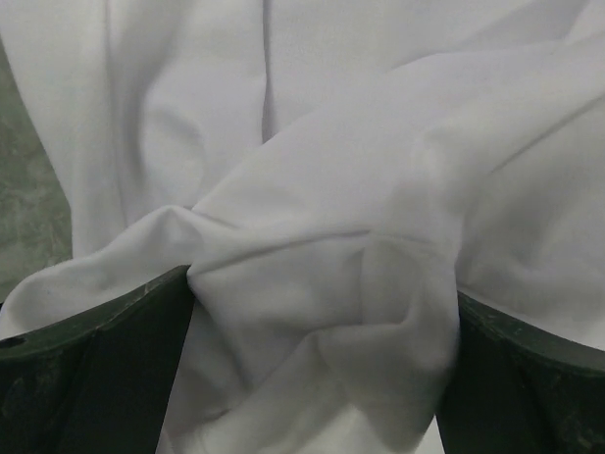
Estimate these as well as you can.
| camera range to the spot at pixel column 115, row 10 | 5.0 inches. |
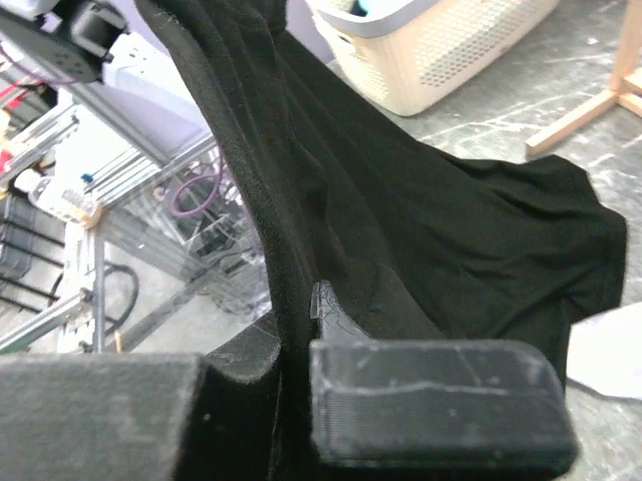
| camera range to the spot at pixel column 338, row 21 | 21.3 inches. |
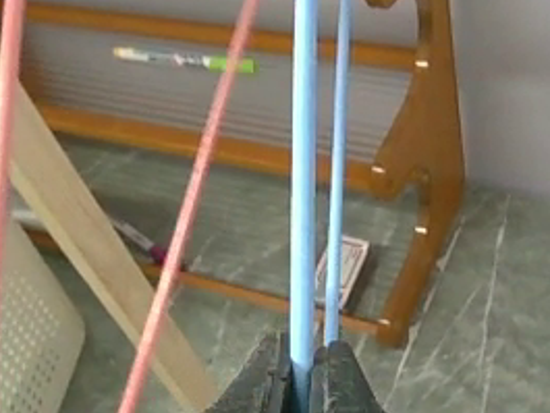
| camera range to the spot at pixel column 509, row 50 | 24.6 inches. |
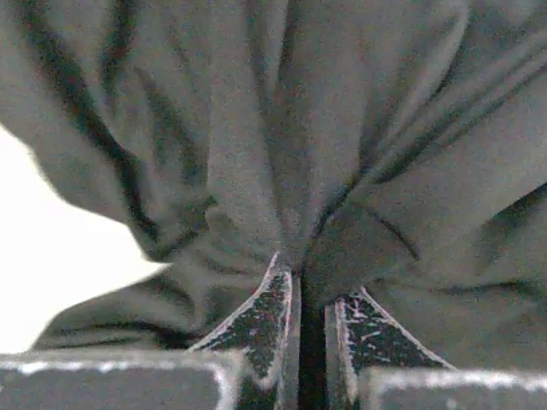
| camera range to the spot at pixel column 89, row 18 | 7.0 inches. |
